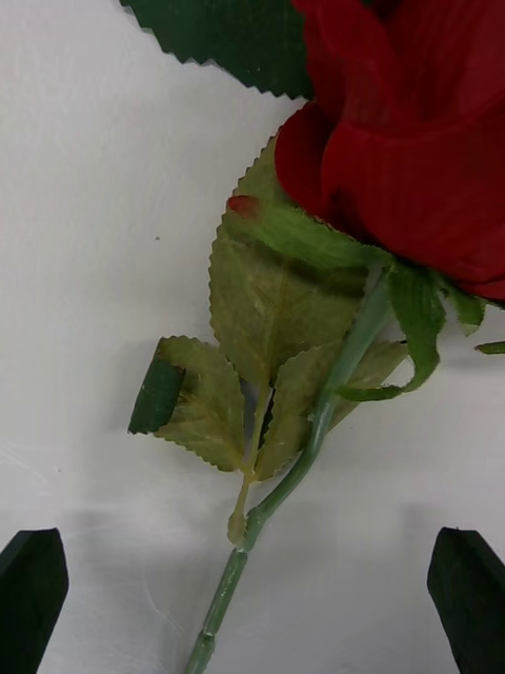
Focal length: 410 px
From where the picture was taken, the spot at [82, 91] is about 0.102 m away.
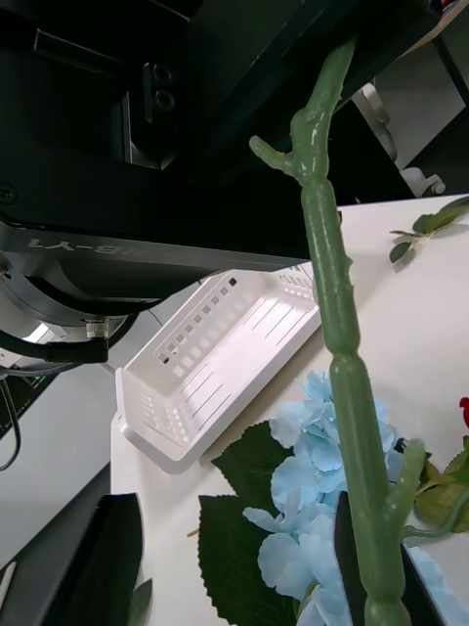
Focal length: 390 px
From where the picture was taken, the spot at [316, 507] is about 0.275 m away.
